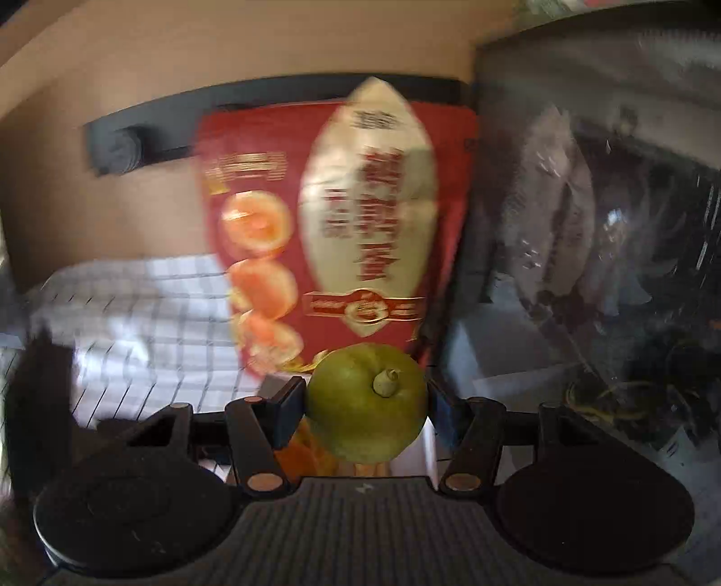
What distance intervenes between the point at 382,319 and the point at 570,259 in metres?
0.199

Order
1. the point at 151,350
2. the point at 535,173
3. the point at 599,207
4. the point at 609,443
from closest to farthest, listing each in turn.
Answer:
the point at 609,443
the point at 599,207
the point at 535,173
the point at 151,350

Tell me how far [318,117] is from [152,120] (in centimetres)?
23.7

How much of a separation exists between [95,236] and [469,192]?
54.4 cm

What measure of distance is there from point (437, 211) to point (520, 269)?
4.11 inches

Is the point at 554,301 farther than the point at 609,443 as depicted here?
Yes

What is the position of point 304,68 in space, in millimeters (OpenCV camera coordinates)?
(-64, -260, 304)

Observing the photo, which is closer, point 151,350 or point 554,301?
point 554,301

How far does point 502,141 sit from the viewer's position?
10.08 inches

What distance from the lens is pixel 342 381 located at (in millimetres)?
114

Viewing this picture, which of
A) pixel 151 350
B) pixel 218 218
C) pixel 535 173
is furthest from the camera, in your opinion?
pixel 151 350

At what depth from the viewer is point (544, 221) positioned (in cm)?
19.8

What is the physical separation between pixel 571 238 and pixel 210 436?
22.0 cm

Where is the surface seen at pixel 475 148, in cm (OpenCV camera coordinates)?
(10.3, -14.2, 27.2)

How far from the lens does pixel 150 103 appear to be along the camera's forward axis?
308 mm

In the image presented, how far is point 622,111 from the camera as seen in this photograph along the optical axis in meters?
0.127

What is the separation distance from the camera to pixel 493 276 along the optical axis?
0.378 metres

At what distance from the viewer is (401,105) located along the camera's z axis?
0.262m

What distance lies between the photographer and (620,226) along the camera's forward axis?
0.522 ft

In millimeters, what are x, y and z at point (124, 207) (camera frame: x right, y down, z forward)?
(-350, -141, 392)

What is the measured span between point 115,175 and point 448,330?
507 mm

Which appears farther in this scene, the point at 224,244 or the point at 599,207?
the point at 224,244

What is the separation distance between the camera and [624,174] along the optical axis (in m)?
0.145
